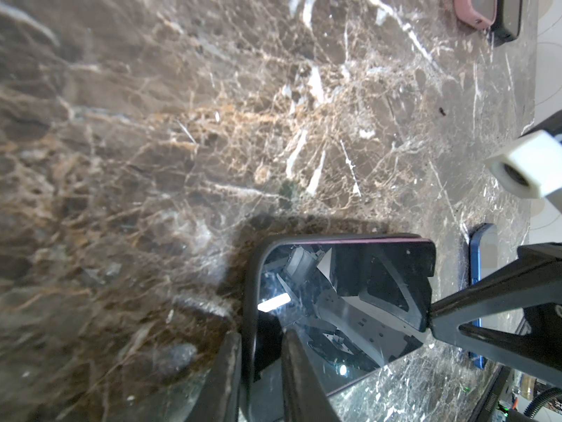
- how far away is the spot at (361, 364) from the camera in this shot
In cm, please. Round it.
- ~14 cm
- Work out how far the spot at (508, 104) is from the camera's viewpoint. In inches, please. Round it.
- ~13 in
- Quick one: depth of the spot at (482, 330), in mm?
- ~170 mm
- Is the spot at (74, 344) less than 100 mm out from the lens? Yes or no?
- Yes
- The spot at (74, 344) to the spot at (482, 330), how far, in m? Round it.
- ~0.22 m
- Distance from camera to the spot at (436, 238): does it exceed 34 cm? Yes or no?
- No
